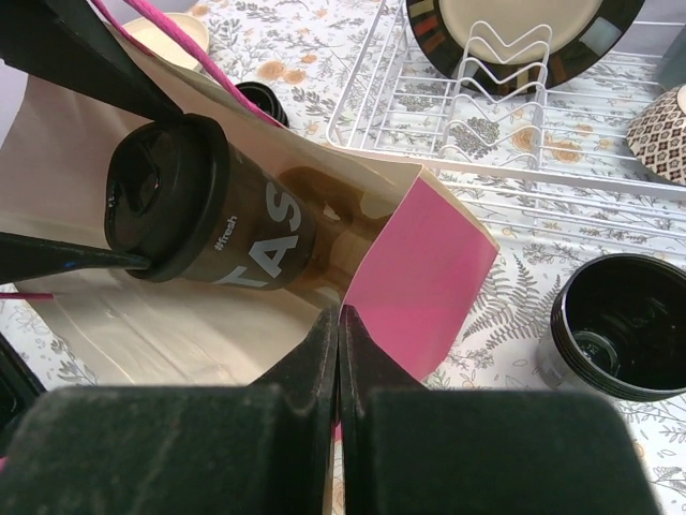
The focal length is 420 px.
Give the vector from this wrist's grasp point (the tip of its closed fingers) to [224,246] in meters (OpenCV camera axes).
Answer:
(-0.057, -0.027, 0.059)

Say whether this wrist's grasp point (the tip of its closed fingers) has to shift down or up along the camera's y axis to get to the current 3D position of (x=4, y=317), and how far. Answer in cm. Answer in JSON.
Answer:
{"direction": "down", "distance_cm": 4.1}

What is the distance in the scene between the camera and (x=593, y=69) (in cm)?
50.3

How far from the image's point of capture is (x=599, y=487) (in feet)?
0.10

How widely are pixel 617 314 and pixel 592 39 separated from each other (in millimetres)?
289

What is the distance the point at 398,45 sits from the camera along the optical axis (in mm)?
575

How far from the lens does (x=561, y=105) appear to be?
484mm

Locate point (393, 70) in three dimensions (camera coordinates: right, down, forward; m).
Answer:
(0.067, -0.254, 0.554)

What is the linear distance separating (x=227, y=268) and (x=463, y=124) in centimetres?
37.1

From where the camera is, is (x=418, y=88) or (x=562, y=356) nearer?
(x=562, y=356)

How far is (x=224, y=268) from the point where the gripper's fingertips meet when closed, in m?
0.09

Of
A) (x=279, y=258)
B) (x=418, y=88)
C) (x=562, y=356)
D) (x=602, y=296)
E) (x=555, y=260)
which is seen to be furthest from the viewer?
(x=418, y=88)

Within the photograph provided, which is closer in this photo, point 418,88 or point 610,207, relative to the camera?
point 610,207

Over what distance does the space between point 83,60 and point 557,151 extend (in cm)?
44.6

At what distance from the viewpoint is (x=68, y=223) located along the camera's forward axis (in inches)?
9.17

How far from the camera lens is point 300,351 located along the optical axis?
101 millimetres

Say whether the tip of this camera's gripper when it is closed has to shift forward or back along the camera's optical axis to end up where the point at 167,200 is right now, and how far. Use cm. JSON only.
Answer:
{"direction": "forward", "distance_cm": 3.8}

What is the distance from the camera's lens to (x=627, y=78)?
48.8cm

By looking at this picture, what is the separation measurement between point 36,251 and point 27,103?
106 mm

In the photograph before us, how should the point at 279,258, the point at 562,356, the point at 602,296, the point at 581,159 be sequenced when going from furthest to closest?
the point at 581,159, the point at 602,296, the point at 562,356, the point at 279,258

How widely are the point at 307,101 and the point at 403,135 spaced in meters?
0.14

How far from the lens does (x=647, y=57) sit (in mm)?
492

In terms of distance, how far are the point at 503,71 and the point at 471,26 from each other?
0.06 meters

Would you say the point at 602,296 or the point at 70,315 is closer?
the point at 70,315

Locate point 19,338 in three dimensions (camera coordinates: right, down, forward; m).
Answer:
(-0.345, 0.081, 0.444)

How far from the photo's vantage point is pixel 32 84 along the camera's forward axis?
0.20 m

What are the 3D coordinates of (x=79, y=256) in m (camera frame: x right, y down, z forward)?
(-0.104, -0.002, 0.164)
